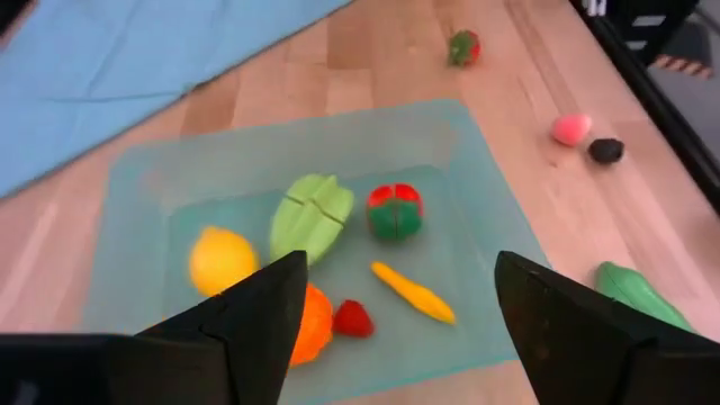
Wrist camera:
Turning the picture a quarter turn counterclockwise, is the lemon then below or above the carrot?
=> below
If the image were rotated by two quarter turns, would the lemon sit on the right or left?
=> right
